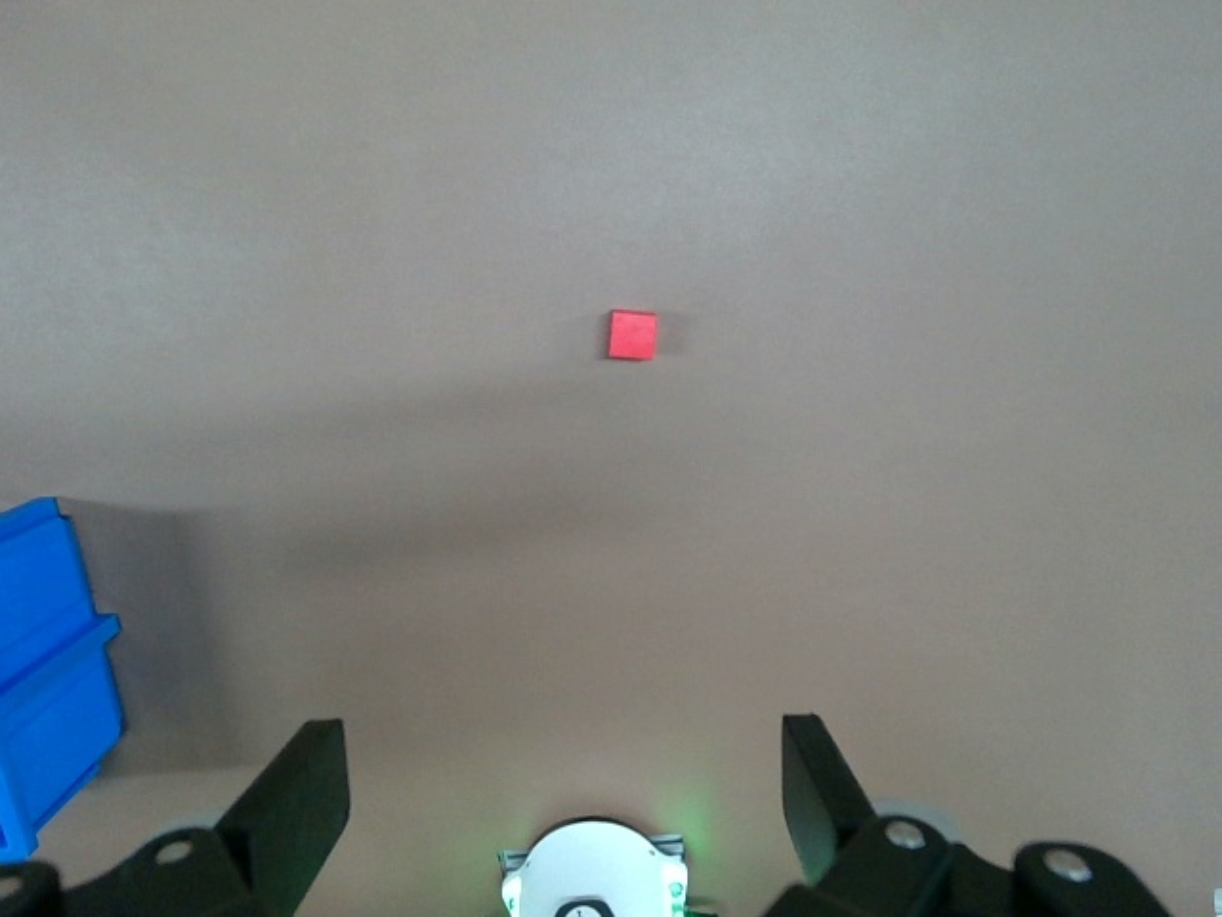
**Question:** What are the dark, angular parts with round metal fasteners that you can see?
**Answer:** They are the fingers of my gripper.

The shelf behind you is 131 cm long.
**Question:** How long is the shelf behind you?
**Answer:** The shelf behind me is 131 cm long.

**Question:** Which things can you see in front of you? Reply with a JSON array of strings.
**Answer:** ["red cube", "blue plastic container", "black gripper fingers", "rounded white device"]

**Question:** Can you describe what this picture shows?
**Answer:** A small red cube sits on a plain greyish-brown surface, with part of a blue plastic container at the left, and my black gripper fingers and a rounded white device at the bottom edge.

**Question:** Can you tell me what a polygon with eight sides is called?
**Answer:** An octagon.

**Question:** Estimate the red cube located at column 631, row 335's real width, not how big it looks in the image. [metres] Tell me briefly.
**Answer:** Width-wise, the red cube located at column 631, row 335 comes in at 0.039 m.

